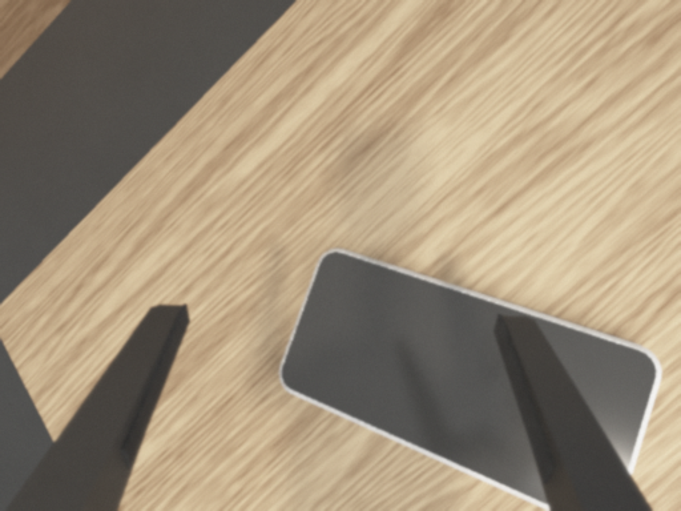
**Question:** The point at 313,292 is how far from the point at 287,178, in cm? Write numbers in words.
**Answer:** Six centimetres.

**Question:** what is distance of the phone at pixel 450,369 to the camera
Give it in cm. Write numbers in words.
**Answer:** Twenty-one centimetres.

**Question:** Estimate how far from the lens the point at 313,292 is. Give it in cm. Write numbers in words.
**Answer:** Twenty-four centimetres.

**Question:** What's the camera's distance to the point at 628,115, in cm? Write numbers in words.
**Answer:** Twenty-two centimetres.

